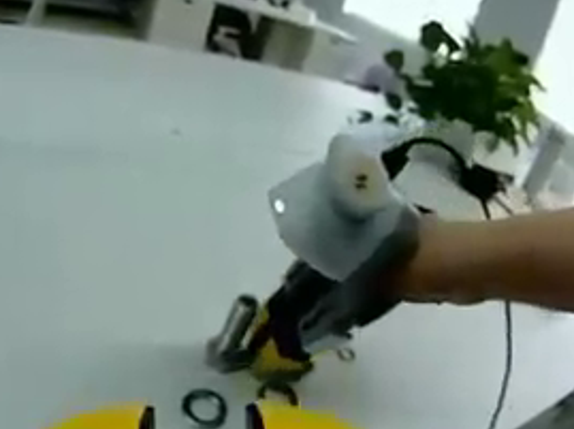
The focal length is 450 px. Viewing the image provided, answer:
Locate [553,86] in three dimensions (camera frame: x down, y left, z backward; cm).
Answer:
(-70.3, -159.4, -223.7)

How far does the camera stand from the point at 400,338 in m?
0.47

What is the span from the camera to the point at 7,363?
0.27 m

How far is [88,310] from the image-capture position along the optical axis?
34.5cm

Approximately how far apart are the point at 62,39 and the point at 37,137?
57.1 cm

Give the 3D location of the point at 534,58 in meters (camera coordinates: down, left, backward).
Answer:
(-0.894, -1.542, -2.331)

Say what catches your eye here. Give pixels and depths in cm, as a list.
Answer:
- washer [203, 408]: 31.4 cm

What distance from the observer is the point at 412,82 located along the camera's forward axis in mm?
1039

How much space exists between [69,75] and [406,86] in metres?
0.76

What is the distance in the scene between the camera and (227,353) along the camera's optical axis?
0.35 meters

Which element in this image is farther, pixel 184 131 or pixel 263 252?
pixel 184 131

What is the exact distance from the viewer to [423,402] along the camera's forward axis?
0.40 m

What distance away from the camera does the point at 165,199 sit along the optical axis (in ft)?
1.73

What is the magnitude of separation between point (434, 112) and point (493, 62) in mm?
192

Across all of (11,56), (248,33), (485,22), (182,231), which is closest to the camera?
(182,231)

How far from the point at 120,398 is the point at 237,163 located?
17.54 inches

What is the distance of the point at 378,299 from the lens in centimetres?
30.1

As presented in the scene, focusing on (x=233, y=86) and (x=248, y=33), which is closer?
(x=233, y=86)
